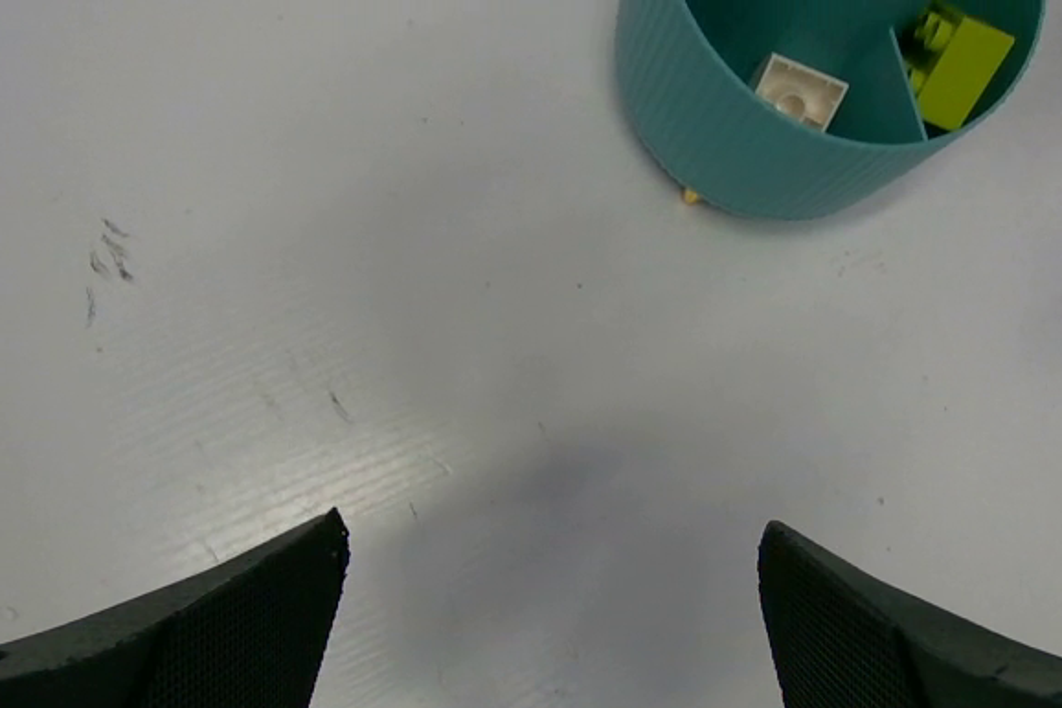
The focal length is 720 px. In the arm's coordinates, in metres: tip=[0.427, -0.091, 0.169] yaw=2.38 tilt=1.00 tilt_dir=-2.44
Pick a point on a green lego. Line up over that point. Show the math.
Green lego: at (952, 50)
Spot straight below the gripper: (500, 528)
Offset right in the picture ≈ 0.140 m
Offset up in the picture ≈ 0.161 m
Picture right, in the arm's axes = (cos(yaw), sin(yaw)) = (cos(2.38), sin(2.38)) = (-0.724, 0.690)
Picture up, in the arm's axes = (-sin(yaw), cos(yaw)) = (-0.690, -0.724)
Move = offset right × picture right + offset up × picture up = 0.140 × (-0.724, 0.690) + 0.161 × (-0.690, -0.724) = (-0.212, -0.020) m
Target = tip + move = (0.427, -0.091) + (-0.212, -0.020) = (0.215, -0.111) m
Length of the move = √((-0.212)² + (-0.020)²) = 0.213 m
Lined up before the move (within 0.02 m)? 0.213 ≥ 0.02, so no
